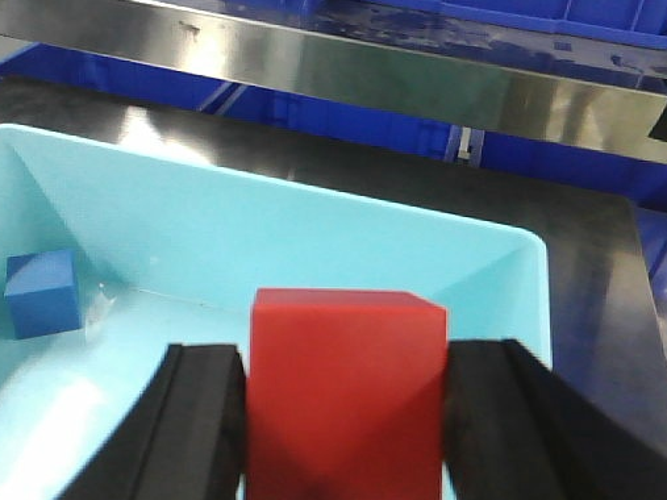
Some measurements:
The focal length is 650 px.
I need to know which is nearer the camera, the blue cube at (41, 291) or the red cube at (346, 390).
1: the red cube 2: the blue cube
1
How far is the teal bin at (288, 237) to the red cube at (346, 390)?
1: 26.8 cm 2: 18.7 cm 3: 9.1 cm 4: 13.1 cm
1
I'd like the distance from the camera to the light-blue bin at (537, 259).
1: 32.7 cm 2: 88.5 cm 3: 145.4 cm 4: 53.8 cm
1
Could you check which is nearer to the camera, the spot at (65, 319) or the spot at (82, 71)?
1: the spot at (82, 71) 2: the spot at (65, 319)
2
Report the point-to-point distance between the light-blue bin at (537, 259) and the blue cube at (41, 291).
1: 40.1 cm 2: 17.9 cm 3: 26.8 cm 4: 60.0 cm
3
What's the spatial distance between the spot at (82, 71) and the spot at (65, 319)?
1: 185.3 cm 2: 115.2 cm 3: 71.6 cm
2
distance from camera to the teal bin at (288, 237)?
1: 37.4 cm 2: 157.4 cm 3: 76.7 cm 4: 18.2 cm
1
